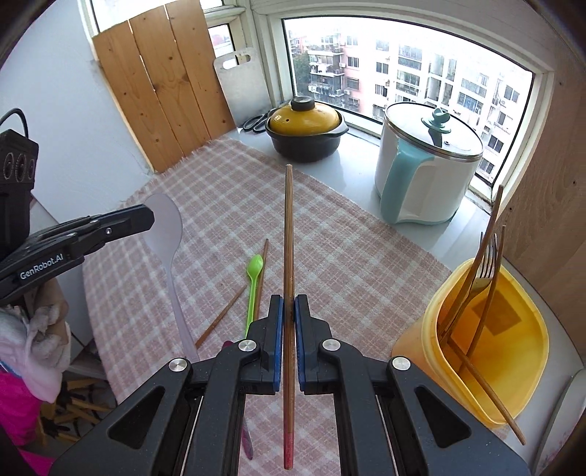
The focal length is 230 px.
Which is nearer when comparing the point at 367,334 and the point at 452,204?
the point at 367,334

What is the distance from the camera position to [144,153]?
0.465 metres

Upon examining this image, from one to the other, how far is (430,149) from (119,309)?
21.61 inches

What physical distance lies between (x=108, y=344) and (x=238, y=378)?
1.305 ft

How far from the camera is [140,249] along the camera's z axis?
385 mm

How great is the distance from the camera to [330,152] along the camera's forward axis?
0.440 meters

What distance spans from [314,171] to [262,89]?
37.7cm

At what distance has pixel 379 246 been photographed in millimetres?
322

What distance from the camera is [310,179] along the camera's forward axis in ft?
1.377

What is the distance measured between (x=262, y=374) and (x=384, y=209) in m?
0.289

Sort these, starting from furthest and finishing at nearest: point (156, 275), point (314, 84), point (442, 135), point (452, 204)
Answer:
1. point (314, 84)
2. point (156, 275)
3. point (452, 204)
4. point (442, 135)

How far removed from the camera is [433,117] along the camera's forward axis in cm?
24.3

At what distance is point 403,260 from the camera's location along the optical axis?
0.303 m

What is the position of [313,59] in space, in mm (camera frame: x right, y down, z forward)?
(70, -516, 474)

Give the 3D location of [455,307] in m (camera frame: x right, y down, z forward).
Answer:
(0.159, 0.061, 0.166)

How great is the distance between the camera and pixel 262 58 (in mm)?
502

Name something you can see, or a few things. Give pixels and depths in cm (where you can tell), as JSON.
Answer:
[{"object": "green spoon", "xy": [253, 278], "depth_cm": 31.4}, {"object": "yellow utensil holder", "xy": [411, 339], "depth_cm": 17.7}, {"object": "fork", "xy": [485, 260]}, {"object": "long wooden chopstick", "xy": [288, 234], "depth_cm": 13.7}]

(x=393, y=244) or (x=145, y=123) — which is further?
(x=145, y=123)
